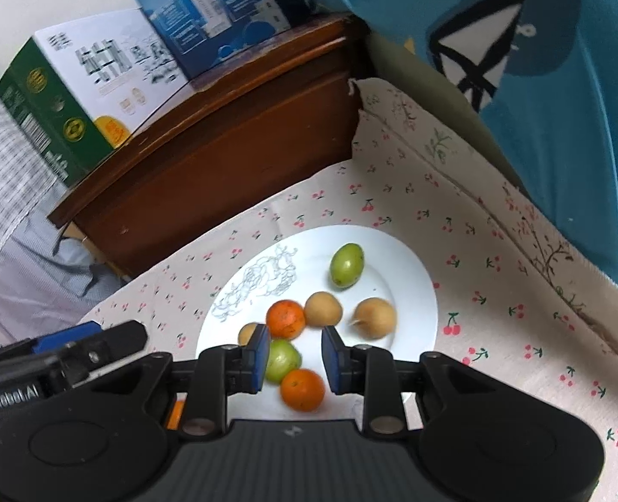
The distance separating the green fruit at (284, 358) and the orange fruit at (302, 389) is roughly 0.03 m.
In this photo, of the orange fruit at (302, 389) and the surface at (80, 308), the more distant one is the surface at (80, 308).
The camera's distance to the green fruit at (284, 358) comes out to 0.21 m.
Of the surface at (524, 79) and the surface at (419, 158), nearest the camera position is the surface at (524, 79).
A string stretched from the surface at (80, 308) to the surface at (419, 158) would measure 0.70 m.
Along the camera's viewing axis, the surface at (107, 40) is 0.32 m out.
